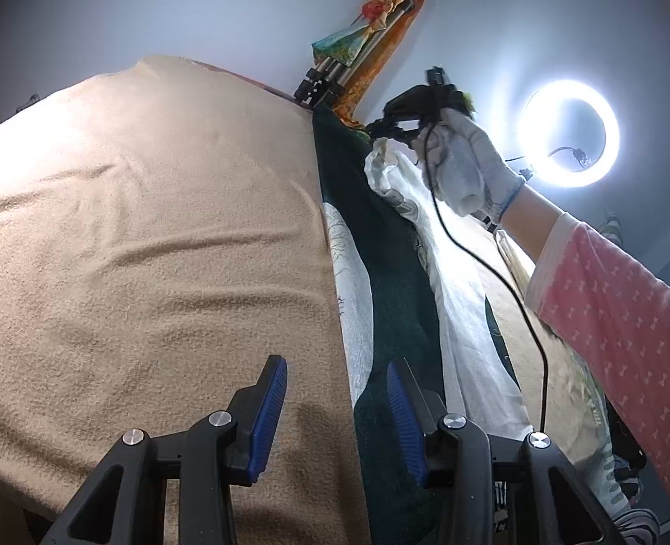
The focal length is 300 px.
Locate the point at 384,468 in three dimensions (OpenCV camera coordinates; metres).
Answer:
(0.026, 0.102, 0.127)

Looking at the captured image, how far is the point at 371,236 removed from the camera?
0.867 ft

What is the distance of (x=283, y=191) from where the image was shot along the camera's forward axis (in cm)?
24.1

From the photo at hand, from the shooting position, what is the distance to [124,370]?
9.4 centimetres

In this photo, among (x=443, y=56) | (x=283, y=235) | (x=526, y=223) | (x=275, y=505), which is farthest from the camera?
(x=443, y=56)

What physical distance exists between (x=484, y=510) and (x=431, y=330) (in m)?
0.191

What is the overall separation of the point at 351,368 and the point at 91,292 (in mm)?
144

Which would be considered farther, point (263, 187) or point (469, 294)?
point (469, 294)

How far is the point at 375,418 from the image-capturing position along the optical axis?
147 mm

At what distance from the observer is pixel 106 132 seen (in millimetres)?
166

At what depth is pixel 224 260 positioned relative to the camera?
162 mm

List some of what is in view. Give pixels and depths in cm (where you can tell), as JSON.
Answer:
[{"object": "pink sleeve", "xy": [622, 327]}, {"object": "beige blanket", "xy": [136, 239], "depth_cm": 13.6}, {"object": "lit ring light", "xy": [571, 132]}]

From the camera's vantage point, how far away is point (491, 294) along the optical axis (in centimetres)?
37.2

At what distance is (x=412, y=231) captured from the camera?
0.317 m

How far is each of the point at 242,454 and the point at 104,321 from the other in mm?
91

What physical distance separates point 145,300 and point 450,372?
206 mm

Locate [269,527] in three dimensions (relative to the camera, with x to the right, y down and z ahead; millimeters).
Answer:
(-26, 103, 84)

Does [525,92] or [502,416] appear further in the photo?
[525,92]
